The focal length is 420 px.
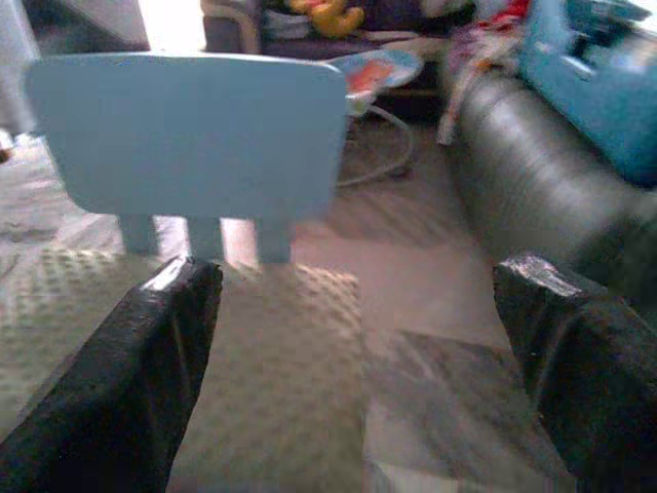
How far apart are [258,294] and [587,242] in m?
0.458

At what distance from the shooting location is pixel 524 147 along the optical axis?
32.44 inches

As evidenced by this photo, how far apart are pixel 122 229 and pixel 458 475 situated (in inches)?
26.94

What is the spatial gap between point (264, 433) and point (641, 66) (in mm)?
692

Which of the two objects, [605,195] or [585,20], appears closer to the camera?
[605,195]

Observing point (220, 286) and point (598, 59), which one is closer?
point (220, 286)

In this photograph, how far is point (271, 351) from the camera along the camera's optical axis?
0.417 metres

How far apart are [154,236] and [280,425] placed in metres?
0.317

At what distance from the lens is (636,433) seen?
0.064 metres

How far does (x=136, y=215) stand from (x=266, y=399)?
302mm

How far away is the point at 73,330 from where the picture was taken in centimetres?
43.6

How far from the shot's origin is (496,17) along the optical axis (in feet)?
3.984

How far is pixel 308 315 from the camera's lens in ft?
1.510

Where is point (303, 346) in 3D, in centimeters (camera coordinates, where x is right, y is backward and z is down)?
(-2.9, -42.4, 10.6)

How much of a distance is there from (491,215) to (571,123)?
0.237m

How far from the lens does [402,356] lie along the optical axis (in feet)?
3.004

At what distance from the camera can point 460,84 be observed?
46.60 inches

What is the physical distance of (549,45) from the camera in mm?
872

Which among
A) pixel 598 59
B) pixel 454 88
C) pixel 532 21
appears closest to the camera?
pixel 598 59

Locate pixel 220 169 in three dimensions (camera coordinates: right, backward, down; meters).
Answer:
(-0.133, -0.497, -0.085)

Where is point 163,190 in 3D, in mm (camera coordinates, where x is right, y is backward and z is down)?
(-206, -513, -63)

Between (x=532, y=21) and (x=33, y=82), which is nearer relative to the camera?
(x=33, y=82)

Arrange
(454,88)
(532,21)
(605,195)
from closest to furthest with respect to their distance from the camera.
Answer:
(605,195) < (532,21) < (454,88)
